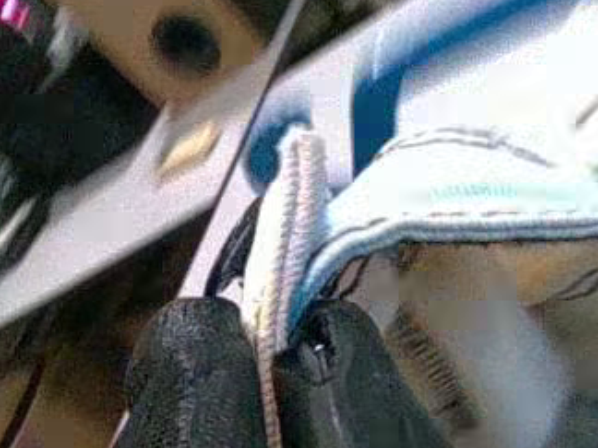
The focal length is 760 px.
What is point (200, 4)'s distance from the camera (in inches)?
41.77

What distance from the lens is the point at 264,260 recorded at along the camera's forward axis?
0.086 meters

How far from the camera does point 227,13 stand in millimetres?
1064

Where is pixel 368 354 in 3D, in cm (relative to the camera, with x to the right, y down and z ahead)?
(0.7, 1.3, 7.7)

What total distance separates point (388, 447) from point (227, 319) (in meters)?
0.025

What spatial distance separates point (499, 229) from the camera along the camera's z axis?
9.9cm

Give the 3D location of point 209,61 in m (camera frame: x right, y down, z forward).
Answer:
(-0.136, -0.241, 1.131)

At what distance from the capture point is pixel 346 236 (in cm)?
9.2

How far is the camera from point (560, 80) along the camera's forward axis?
0.510 meters

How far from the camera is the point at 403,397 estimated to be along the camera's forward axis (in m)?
0.073

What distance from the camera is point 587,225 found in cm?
10.4

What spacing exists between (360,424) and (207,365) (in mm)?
16

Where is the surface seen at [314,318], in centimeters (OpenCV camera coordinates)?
(0.2, 1.0, 8.1)

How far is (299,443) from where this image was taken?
6.8 cm
